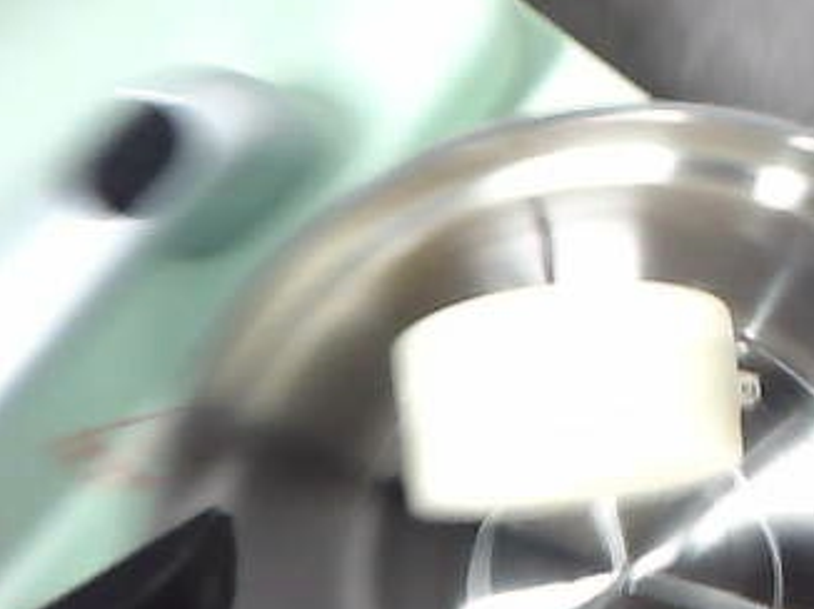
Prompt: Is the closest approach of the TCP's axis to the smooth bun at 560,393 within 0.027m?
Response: yes

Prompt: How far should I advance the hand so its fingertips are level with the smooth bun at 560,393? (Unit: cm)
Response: 5.9

